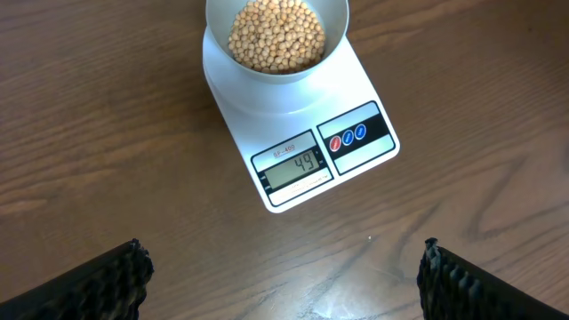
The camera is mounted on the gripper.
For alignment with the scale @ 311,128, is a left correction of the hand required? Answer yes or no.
no
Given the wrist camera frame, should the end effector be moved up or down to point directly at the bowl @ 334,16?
up
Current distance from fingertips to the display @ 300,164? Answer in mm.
roughly 194mm
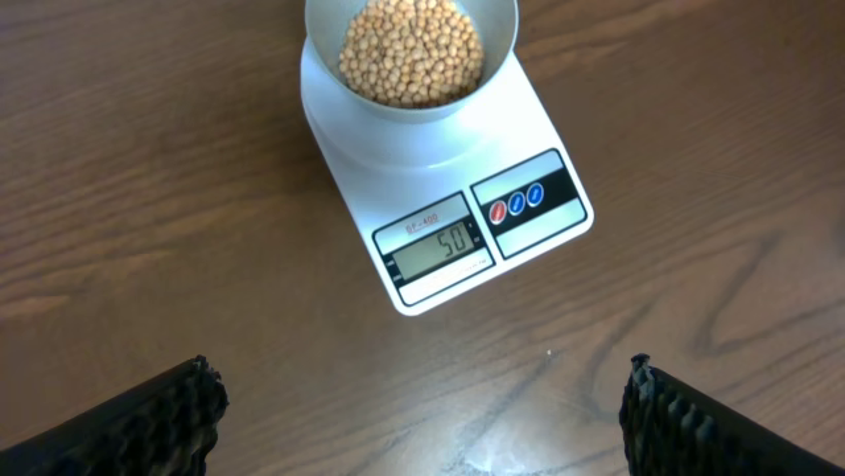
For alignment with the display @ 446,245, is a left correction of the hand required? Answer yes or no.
no
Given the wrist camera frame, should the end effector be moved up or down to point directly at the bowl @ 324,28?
up
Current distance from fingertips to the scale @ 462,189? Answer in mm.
roughly 206mm
